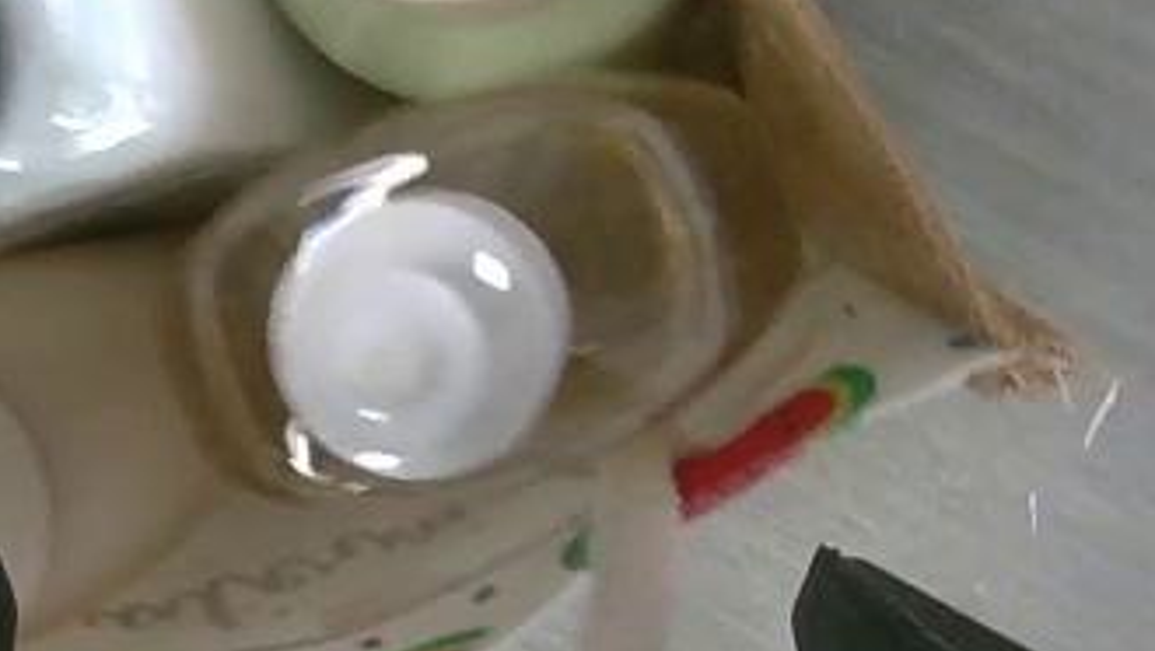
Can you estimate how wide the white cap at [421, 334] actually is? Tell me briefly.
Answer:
Side to side, the width of the white cap at [421, 334] is about 3.1 centimeters.
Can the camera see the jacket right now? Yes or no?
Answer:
No.
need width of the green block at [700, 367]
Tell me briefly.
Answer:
I can't tell, because I don't see any green block.
